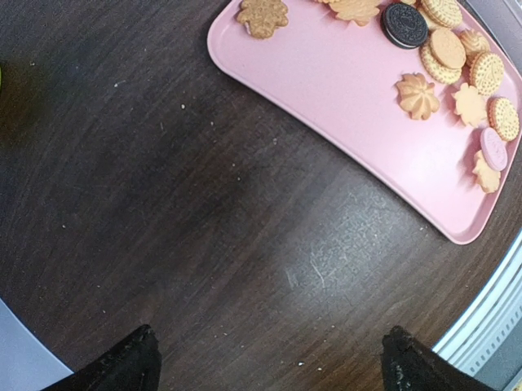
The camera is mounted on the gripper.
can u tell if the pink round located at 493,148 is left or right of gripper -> Right, judging by the image.
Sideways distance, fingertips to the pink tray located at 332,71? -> Best guess: 4.8 centimeters to the right.
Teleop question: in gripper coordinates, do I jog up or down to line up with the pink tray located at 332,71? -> The gripper should go up.
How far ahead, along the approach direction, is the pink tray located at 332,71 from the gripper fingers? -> Close to 16.0 centimeters.
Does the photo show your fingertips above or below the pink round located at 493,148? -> In the photo, the fingertips are below the pink round located at 493,148.
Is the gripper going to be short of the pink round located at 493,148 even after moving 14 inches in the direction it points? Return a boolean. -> False
